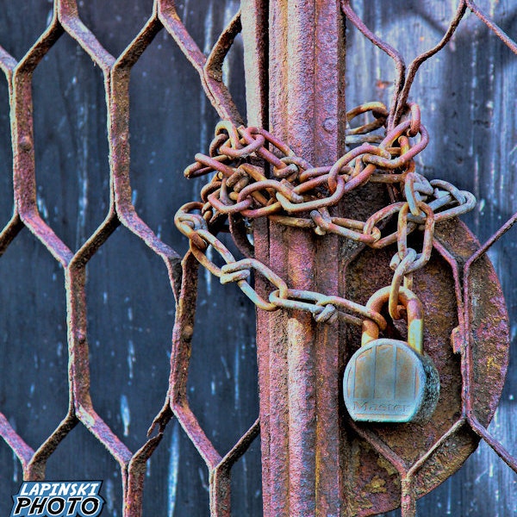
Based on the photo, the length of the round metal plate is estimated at 0.22 metres.
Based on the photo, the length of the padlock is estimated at 0.10 metres.
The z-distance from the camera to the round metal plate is 0.89 metres.
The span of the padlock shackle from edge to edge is 0.04 metres.
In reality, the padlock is 0.07 metres wide.
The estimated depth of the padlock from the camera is 0.84 metres.
